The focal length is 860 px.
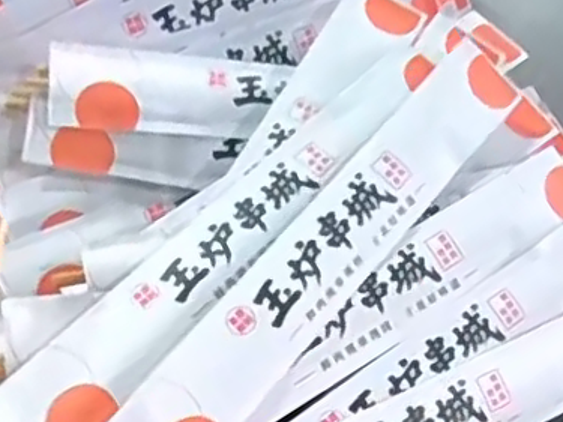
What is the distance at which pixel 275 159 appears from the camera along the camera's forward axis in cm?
43.0

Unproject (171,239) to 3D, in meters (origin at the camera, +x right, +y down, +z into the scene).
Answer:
(-0.052, 0.014, 0.413)

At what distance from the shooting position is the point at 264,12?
495 millimetres

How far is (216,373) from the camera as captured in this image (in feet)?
1.240

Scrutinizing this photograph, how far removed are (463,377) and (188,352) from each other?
134 millimetres

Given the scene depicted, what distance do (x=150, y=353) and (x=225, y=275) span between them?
4.9 cm

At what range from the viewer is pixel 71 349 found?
1.241 ft

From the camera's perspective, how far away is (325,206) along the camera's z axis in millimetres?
414

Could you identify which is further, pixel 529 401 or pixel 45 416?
pixel 529 401

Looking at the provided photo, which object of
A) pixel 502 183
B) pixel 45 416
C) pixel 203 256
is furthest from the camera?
pixel 502 183

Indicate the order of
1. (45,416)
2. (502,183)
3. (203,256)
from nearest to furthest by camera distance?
(45,416) < (203,256) < (502,183)

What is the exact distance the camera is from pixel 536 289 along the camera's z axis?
43.1 centimetres

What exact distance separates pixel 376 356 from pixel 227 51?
0.608 ft

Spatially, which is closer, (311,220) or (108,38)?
(311,220)

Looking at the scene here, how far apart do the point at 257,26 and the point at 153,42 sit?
0.059 metres

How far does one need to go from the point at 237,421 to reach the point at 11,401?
0.097 metres

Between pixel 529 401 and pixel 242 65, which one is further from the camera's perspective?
pixel 242 65

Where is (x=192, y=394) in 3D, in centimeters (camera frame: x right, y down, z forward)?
(-3.9, 8.0, 37.3)

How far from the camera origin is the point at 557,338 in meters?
0.430

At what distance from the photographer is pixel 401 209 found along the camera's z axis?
16.60 inches

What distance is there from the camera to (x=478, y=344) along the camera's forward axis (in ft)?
1.366

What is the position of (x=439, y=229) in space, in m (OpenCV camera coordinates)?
(0.078, 0.009, 0.425)

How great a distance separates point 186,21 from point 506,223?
0.672ft
